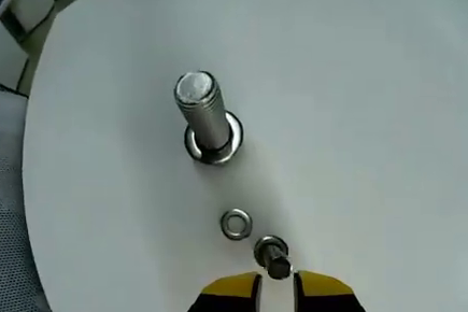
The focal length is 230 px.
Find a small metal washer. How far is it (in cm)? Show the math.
Pixel: (232, 214)
Edge pixels: (221, 229), (251, 219)
Size in pixels = √((251 - 221)² + (229 - 219)²) = 32 px
Real size ≈ 2.0 cm
Depth = focal length × real size / size in pixels = 230 × 2.0 / 32 = 14.4 cm
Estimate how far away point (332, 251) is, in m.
0.137
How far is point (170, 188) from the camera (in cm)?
14.0
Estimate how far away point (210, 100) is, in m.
0.087
